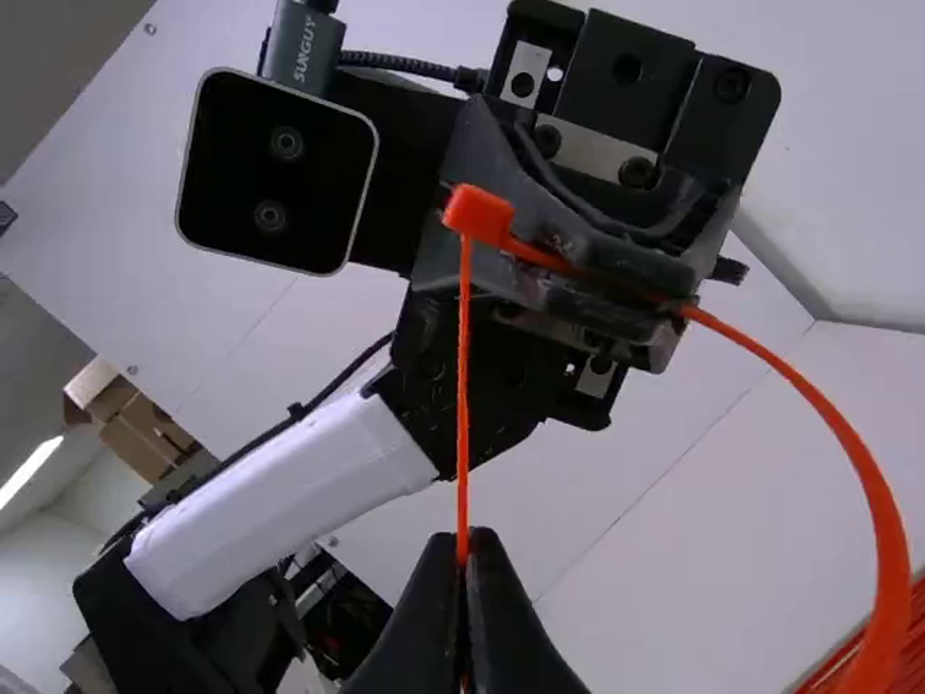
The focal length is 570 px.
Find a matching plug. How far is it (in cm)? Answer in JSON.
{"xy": [301, 26], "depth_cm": 13.3}
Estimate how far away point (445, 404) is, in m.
0.238
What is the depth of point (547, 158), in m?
0.126
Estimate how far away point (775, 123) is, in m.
0.616
